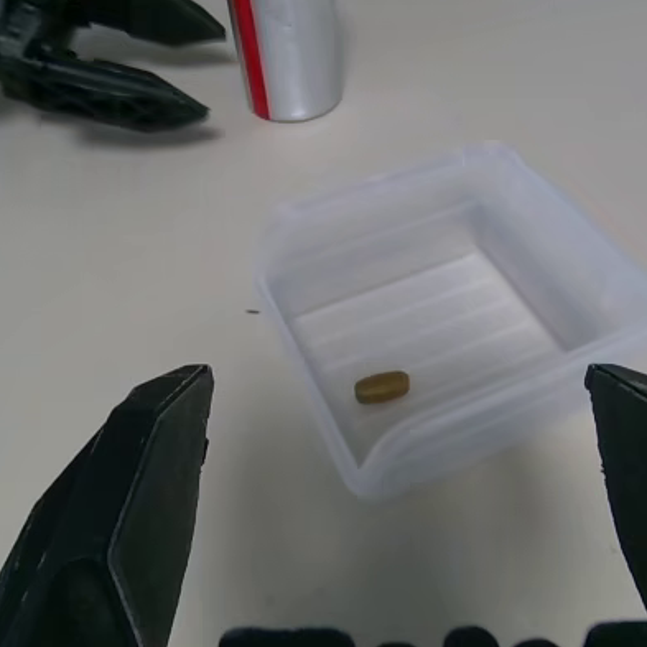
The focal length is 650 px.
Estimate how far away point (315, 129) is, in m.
0.317
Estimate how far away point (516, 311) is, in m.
0.235
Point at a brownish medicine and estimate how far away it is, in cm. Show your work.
Position in the image: (382, 387)
Edge pixels: (354, 393), (409, 382)
Span in the image = √((409 − 354)² + (393 − 382)²) = 56 px
Actual span ≈ 1.8 cm
Distance = focal length × actual span ÷ span in the image = 650 × 1.8 ÷ 56 = 20.9 cm
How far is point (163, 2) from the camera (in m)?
0.334
